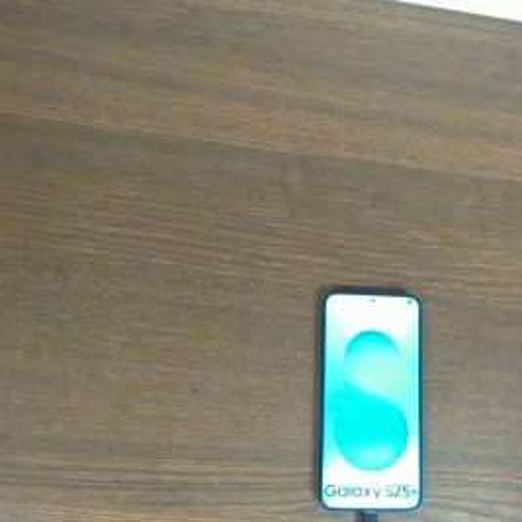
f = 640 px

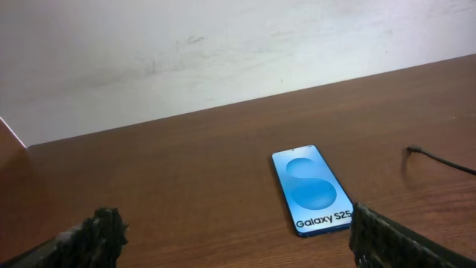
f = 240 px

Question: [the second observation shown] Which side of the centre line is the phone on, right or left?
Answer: right

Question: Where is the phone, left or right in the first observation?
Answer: right

